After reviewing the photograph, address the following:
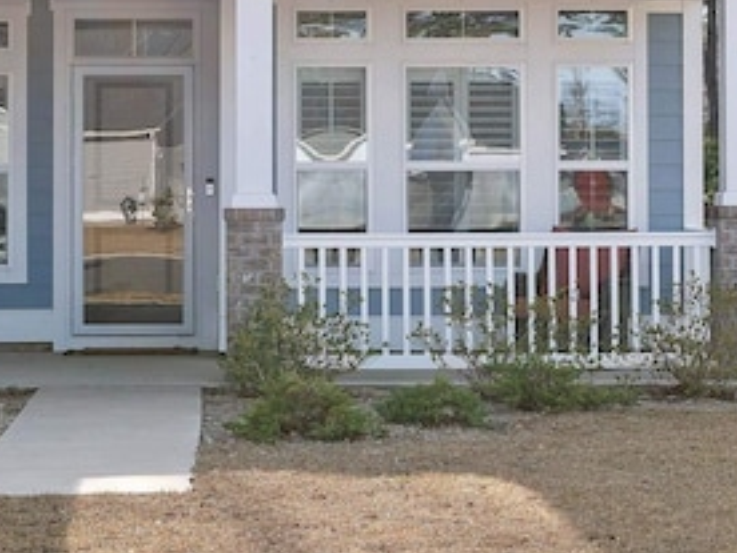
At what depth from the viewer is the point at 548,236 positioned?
367 inches

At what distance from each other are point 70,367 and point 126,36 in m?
2.48

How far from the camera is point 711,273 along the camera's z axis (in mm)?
9492

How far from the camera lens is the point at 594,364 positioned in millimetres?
9140

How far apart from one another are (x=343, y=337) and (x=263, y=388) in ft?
2.07

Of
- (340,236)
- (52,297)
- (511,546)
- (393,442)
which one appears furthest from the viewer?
(52,297)

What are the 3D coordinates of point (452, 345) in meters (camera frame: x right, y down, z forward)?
(0.51, 0.42, 9.28)

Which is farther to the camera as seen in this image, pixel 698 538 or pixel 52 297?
pixel 52 297

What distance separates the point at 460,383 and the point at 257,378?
1.48m

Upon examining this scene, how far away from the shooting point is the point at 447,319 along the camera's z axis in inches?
371

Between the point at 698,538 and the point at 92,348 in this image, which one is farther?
the point at 92,348

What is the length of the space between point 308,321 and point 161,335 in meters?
2.51

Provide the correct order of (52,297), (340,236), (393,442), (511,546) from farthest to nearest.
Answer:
(52,297) > (340,236) > (393,442) > (511,546)

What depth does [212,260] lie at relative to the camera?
10859mm

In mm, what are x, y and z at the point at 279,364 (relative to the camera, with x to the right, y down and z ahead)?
(-513, 503, 8687)

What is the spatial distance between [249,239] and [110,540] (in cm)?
381

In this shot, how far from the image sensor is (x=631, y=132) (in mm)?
10727

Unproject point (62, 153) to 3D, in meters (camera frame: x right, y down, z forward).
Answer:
(-2.20, -0.88, 10.80)

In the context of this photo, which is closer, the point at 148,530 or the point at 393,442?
the point at 148,530

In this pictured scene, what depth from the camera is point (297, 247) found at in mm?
9317

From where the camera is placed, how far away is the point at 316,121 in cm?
1070

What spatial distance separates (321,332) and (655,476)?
9.09 feet

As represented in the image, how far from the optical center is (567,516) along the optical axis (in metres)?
5.99
